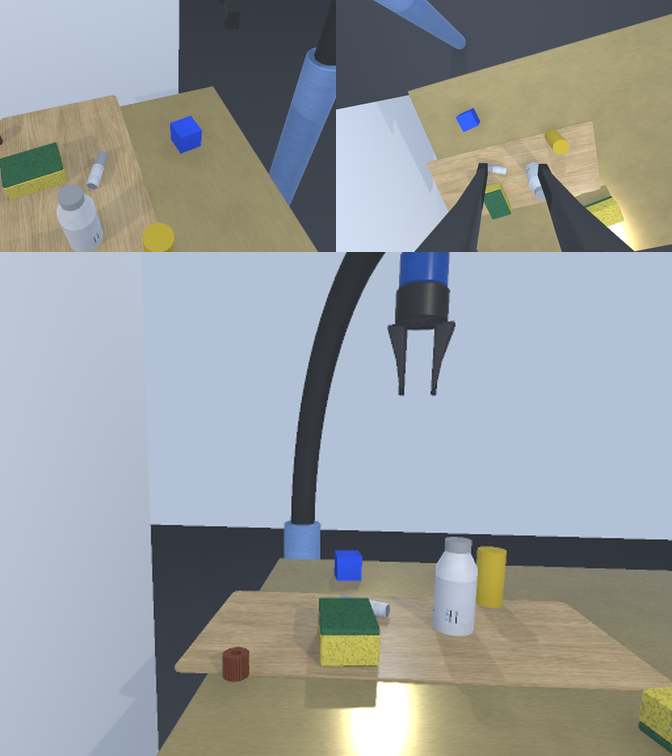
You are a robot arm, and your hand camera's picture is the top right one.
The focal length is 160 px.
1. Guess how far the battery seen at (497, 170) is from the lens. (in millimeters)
Around 453mm.
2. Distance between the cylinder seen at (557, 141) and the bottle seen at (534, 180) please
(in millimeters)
Around 109mm.
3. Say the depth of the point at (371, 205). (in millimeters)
Around 505mm.
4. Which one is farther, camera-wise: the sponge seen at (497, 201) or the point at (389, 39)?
The point at (389, 39).
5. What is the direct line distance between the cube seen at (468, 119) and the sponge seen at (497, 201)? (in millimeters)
Around 244mm.
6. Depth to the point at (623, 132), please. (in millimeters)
Around 442mm.
